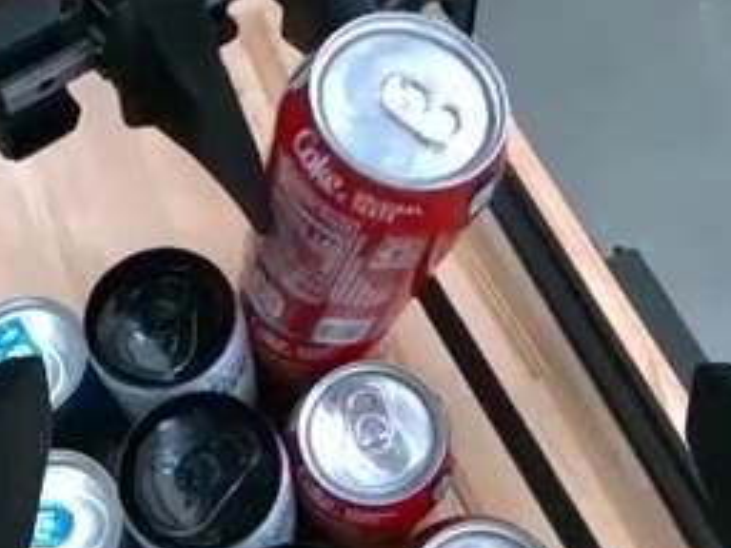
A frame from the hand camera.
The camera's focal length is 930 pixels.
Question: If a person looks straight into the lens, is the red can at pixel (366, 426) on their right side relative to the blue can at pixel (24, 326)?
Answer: no

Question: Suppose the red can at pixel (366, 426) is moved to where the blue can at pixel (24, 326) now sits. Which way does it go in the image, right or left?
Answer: left

